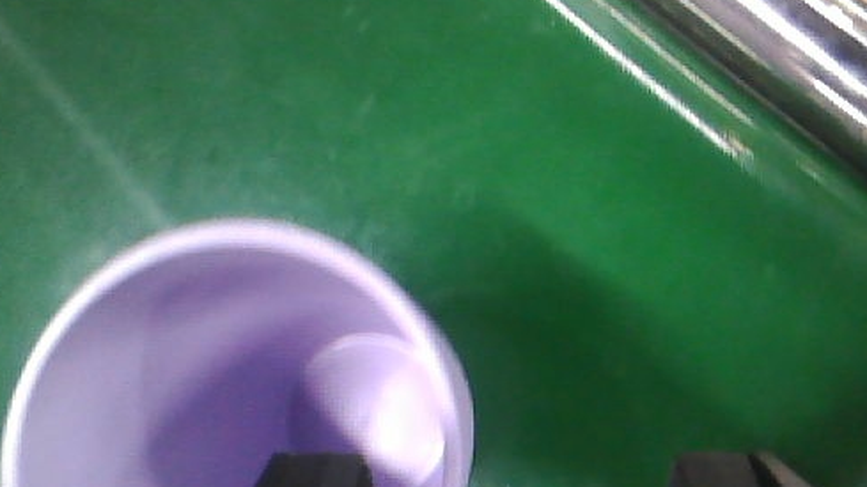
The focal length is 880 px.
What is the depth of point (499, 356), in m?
0.243
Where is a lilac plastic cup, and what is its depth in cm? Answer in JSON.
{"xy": [234, 340], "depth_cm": 19.6}
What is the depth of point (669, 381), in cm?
23.9
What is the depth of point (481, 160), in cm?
25.0
